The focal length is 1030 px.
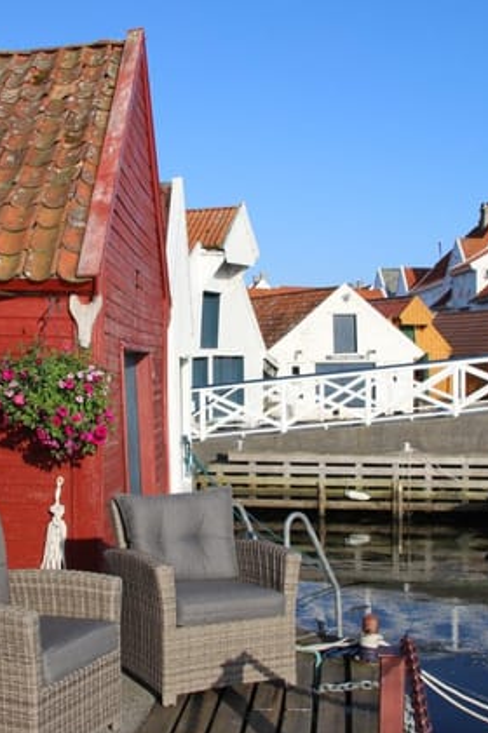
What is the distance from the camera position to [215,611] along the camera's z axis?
5477mm

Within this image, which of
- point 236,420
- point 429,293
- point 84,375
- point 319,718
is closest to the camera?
point 319,718

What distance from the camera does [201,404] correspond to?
22126mm

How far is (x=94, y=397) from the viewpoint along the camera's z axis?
712cm

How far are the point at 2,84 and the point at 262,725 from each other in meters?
6.25

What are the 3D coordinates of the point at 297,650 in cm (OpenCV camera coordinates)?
(32, 170, 616)

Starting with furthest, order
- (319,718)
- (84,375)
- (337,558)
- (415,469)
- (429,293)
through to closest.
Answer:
(429,293)
(415,469)
(337,558)
(84,375)
(319,718)

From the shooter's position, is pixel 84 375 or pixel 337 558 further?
pixel 337 558

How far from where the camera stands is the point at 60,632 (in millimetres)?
4638

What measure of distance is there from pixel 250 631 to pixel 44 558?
2277 mm

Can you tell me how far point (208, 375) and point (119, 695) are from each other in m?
20.0

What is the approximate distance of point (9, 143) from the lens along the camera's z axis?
8.27 metres

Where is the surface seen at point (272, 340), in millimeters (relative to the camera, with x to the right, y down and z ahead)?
(935, -853, 33646)

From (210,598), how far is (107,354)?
10.1 feet

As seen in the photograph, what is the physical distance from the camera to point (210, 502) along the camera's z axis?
253 inches

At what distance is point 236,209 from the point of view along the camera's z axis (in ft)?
83.8

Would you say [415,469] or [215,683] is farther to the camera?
[415,469]

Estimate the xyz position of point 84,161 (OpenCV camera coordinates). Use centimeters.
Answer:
(-122, -158, 790)

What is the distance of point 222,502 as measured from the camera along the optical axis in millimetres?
6489

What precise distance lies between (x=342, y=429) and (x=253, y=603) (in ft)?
49.4

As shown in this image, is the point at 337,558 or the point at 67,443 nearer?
the point at 67,443

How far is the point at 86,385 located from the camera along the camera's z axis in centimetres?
710

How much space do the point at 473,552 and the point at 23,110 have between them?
33.2 ft
